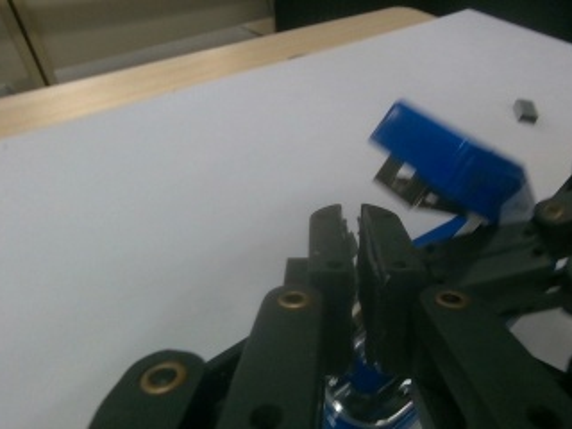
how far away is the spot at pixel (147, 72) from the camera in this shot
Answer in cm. 36.6
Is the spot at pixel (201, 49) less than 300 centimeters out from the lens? Yes
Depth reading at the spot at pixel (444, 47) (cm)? 38.3
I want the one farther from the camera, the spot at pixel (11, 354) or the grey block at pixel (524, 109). grey block at pixel (524, 109)
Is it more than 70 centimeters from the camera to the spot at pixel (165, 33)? Yes
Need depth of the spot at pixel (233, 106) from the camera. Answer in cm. 28.3
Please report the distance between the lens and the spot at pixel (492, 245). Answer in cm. 10.8
